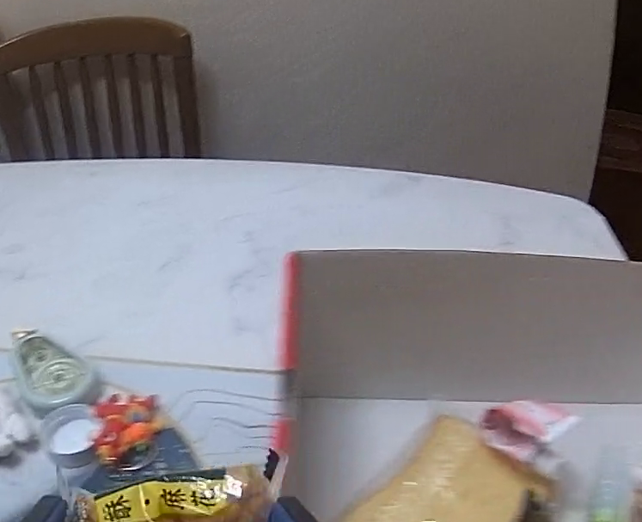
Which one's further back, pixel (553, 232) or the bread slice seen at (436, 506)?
It would be pixel (553, 232).
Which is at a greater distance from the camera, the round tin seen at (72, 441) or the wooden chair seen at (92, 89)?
The wooden chair is the more distant one.
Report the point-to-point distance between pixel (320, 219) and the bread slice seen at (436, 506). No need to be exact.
Roughly 31 cm in a straight line.
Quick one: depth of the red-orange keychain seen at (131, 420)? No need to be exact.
Maybe 35 cm.
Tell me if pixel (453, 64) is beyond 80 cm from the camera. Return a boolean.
True
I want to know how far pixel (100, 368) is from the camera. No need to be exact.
I'd estimate 41 cm.
